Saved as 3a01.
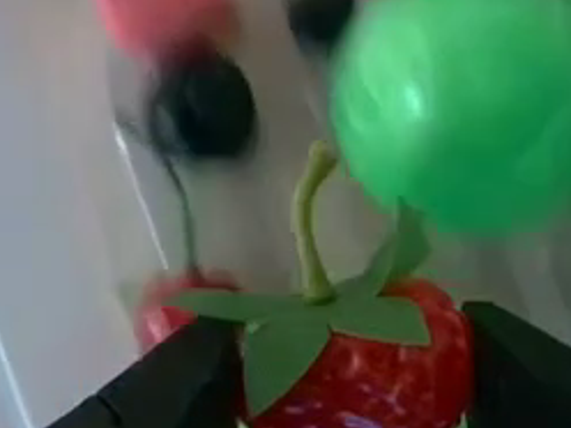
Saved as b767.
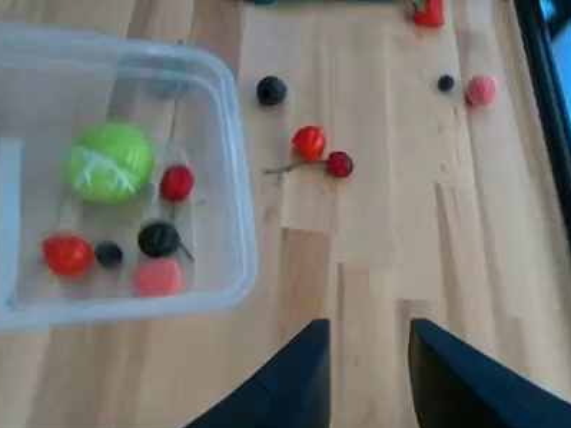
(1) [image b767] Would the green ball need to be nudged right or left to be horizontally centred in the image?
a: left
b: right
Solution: b
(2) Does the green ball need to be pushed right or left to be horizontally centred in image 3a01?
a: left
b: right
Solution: a
